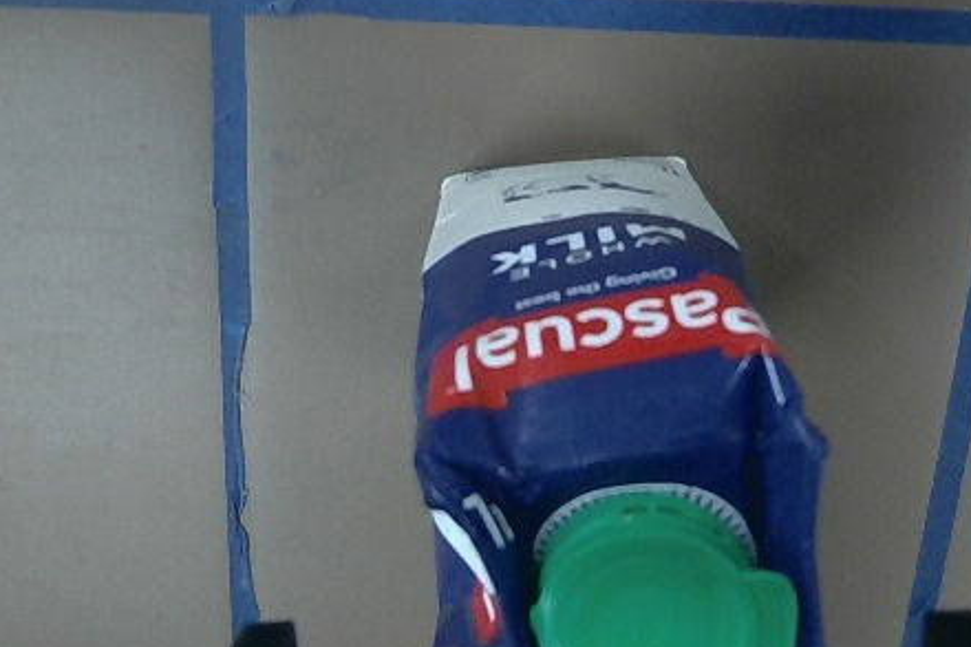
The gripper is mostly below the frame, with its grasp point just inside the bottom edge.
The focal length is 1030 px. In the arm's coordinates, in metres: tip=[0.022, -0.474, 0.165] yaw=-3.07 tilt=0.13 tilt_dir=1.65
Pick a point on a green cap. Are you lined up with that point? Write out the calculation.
Green cap: pixel (658, 621)
Going straight down, the gripper lands at: (603, 639)
Offset right in the image ≈ 0.006 m
Offset up in the image ≈ 0.016 m
Image right, in the arm's axes = (cos(yaw), sin(yaw)) = (cos(-3.07), sin(-3.07)) = (-0.997, -0.072)
Image up, in the arm's axes = (-sin(yaw), cos(yaw)) = (0.072, -0.997)
Move = offset right · image right + offset up · image up = 0.006 · (-0.997, -0.072) + 0.016 · (0.072, -0.997) = (-0.005, -0.016) m
New position = tip + move = (0.022, -0.474) + (-0.005, -0.016) = (0.017, -0.490) m
Length of the move = √((-0.005)² + (-0.016)²) = 0.017 m
Lined up (within 0.02 m)? 0.017 < 0.02, so yes
